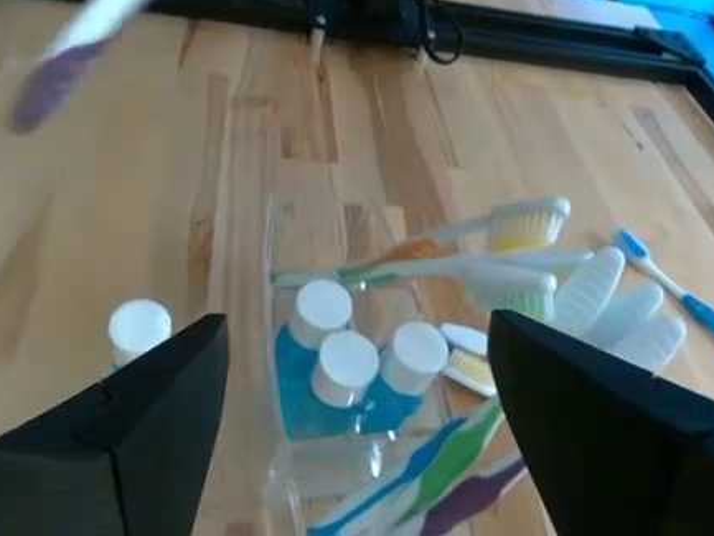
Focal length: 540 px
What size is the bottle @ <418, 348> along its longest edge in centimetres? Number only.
5
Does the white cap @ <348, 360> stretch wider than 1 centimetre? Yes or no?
yes
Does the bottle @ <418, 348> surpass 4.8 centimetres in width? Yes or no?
no
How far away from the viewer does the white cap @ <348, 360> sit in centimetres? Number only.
20
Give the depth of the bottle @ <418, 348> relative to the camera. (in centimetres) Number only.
20
